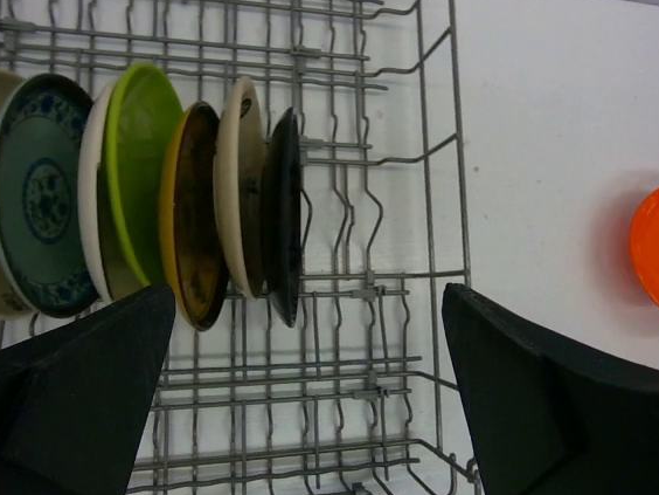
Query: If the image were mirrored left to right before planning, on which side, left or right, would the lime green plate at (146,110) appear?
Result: right
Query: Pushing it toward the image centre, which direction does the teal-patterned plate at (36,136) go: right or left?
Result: right
